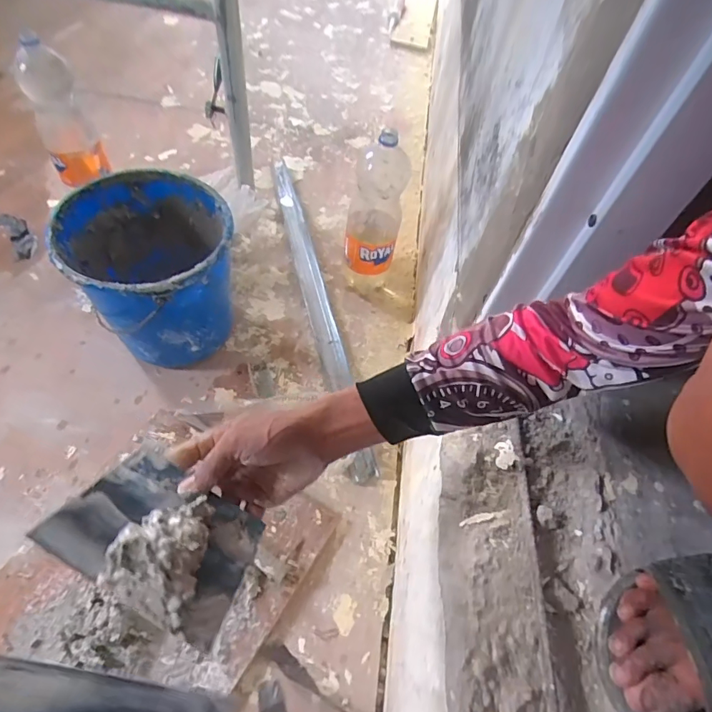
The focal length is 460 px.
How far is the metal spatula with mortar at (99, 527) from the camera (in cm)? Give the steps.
Endpoints: (31, 529), (211, 644)
Actual span ≈ 15.9 cm
Apparent span = √((211 − 31)² + (644 − 529)²) = 214 px
Distance from the camera = focal length × actual span / apparent span = 460 × 15.9 / 214 = 34.2 cm
